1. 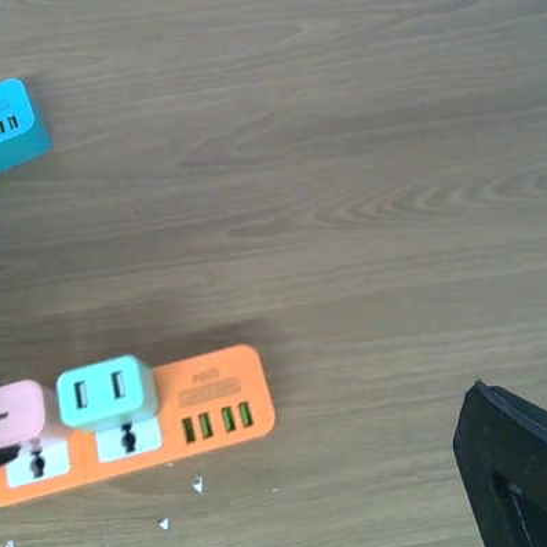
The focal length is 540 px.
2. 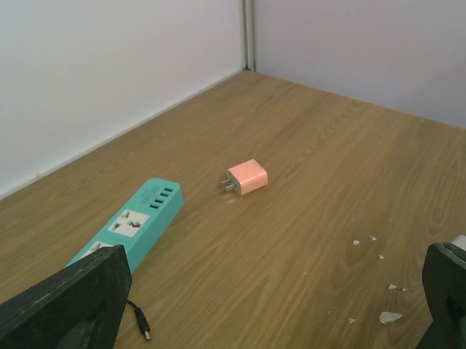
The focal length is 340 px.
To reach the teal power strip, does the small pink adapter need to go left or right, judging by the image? Left
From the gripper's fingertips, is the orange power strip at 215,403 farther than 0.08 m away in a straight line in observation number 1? Yep
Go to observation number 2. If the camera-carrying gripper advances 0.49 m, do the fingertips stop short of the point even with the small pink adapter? Nope
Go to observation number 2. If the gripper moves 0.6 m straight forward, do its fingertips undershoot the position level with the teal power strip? Nope
